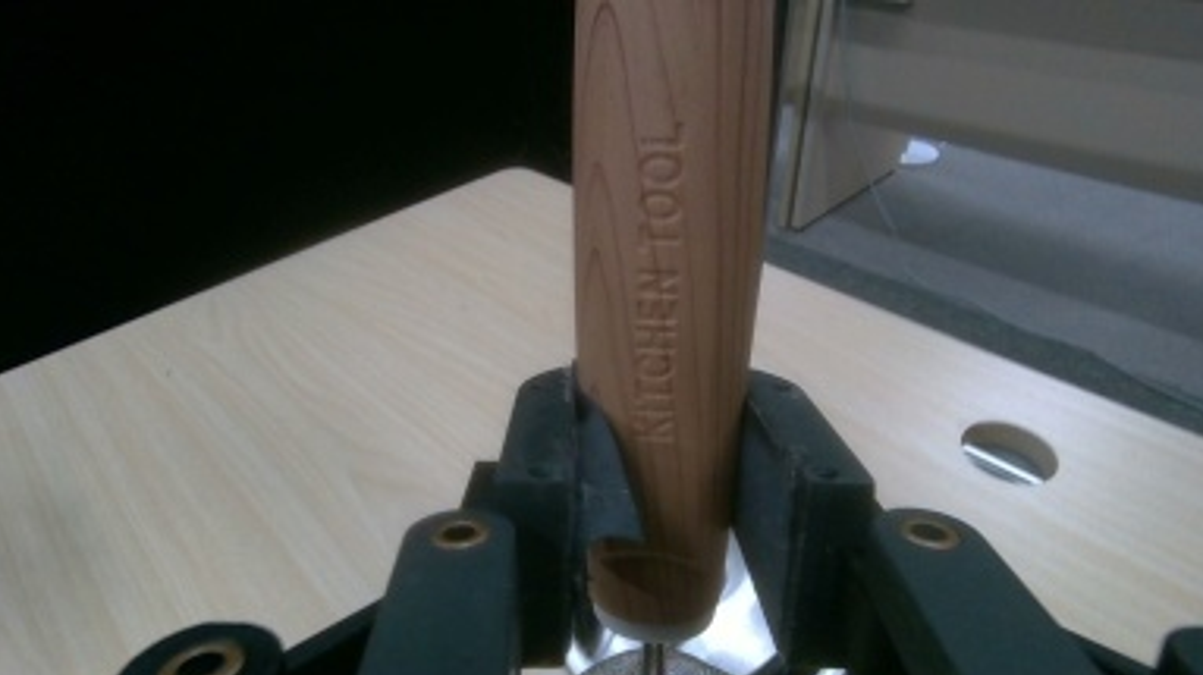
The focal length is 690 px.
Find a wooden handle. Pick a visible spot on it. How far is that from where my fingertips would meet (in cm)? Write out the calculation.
Where the fingertips would meet: at (643, 416), depth ~ 11.2 cm
Wooden handle: at (676, 54), depth ~ 7.5 cm
Forward = object depth - fingertip depth = 7.5 - 11.2 = -3.7 cm
Right of the fingertips ~ 0.1 cm
Down from the fingertips ~ -4.2 cm
Straight-line distance = sqrt(forward**2 + right**2 + down**2) = sqrt((-3.7)**2 + 0.1**2 + (-4.2)**2) = 5.6 cm
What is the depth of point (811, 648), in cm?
7.6
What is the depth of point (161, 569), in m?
0.350
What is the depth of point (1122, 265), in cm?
199.4
